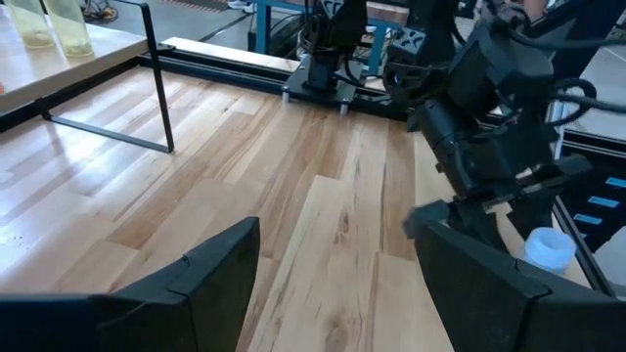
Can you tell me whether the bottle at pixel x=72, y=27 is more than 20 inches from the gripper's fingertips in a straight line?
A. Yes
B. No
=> B. No
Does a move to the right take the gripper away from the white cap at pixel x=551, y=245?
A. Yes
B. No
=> B. No
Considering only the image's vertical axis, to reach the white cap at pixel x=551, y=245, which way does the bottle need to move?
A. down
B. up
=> A. down
